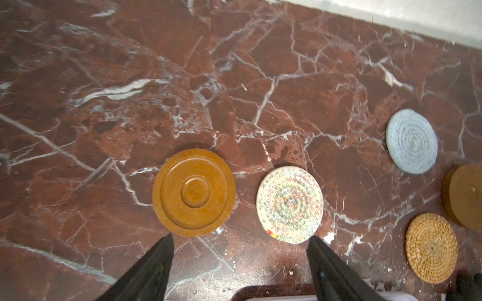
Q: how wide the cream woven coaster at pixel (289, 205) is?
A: roughly 10.8 cm
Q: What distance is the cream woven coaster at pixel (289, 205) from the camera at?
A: roughly 25.3 cm
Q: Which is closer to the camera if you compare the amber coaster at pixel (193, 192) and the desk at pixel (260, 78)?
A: the amber coaster
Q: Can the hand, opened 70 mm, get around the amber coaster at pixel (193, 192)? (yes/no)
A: no
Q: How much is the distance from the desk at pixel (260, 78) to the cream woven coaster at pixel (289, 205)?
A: roughly 19.0 cm
